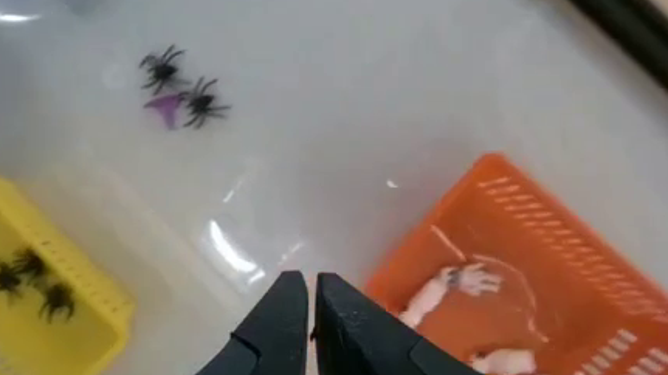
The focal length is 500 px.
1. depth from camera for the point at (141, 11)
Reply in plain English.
The point at (141, 11) appears at a camera distance of 32cm.
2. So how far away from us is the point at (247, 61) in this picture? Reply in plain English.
The point at (247, 61) sits 32cm from the camera.
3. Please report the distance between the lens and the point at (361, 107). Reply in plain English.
From the viewpoint of this photo, the point at (361, 107) is 32cm away.
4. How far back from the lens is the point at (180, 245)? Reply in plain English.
From the viewpoint of this photo, the point at (180, 245) is 32cm away.
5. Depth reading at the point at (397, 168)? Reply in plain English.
The z-distance from the camera to the point at (397, 168) is 32cm.
